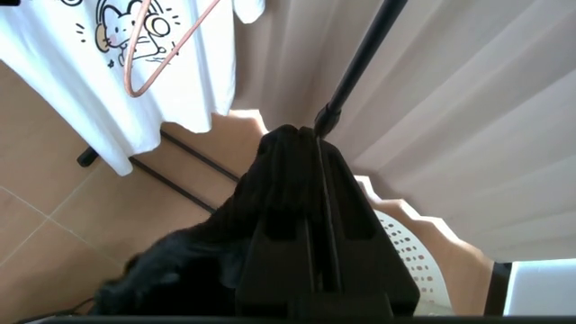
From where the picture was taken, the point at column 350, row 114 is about 104.6 centimeters away.
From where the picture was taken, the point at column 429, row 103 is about 80.7 centimeters away.
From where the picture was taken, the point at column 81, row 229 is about 105.9 centimeters away.
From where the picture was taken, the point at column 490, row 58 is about 63.8 centimeters away.
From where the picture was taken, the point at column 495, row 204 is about 99.2 centimeters away.
